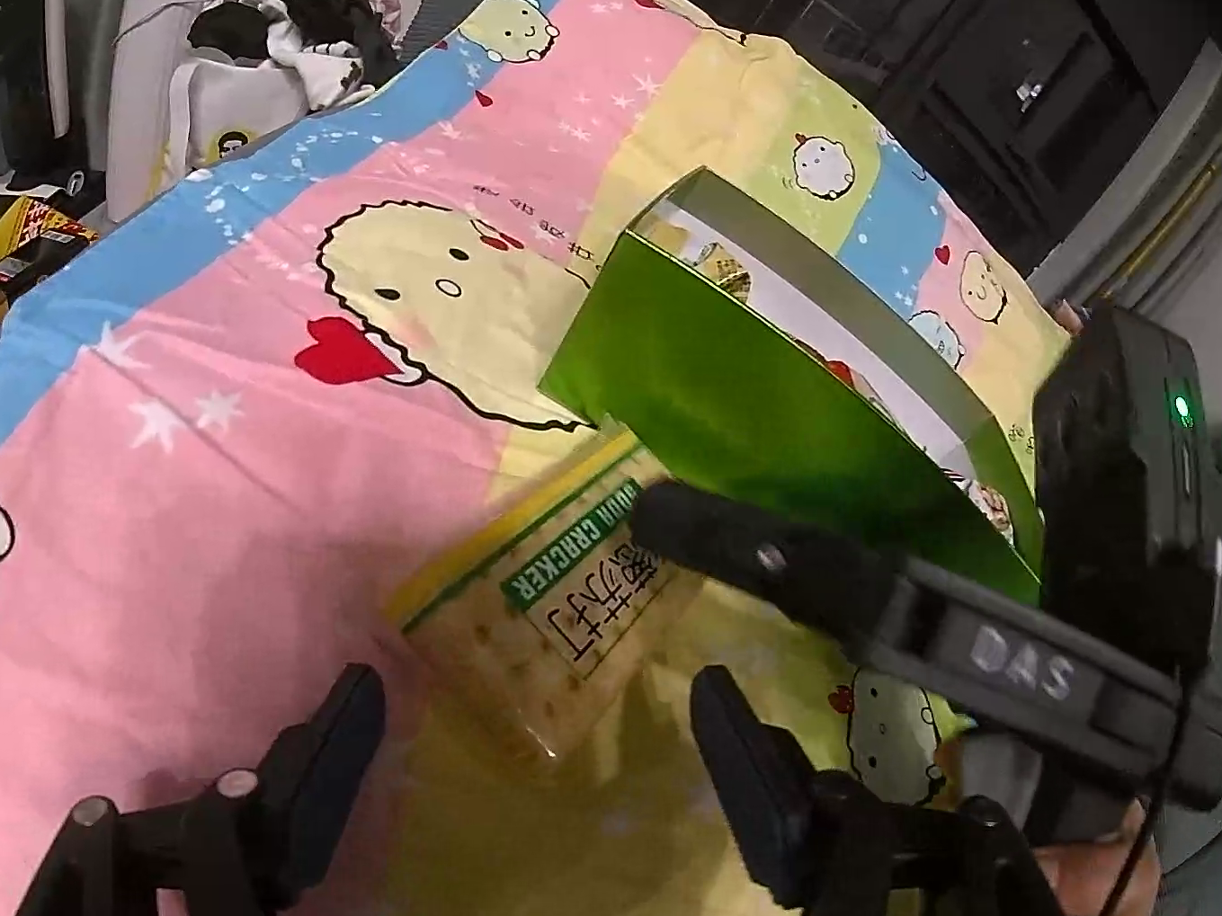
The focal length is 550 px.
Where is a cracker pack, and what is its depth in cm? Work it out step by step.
Pixel: (545, 611)
Endpoints: (499, 517), (641, 659)
Span in the image = √((641 - 499)² + (659 - 517)²) = 201 px
Physical span ≈ 5.1 cm
Distance = focal length × physical span / span in the image = 550 × 5.1 / 201 = 14.0 cm
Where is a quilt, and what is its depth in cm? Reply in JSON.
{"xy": [184, 504], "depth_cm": 10.7}
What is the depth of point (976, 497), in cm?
22.1
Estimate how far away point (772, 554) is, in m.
0.10
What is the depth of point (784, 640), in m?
0.18
